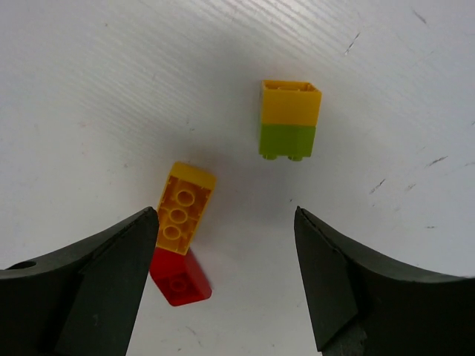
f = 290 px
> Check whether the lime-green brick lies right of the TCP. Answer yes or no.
yes
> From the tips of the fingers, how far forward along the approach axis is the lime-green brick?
4 centimeters
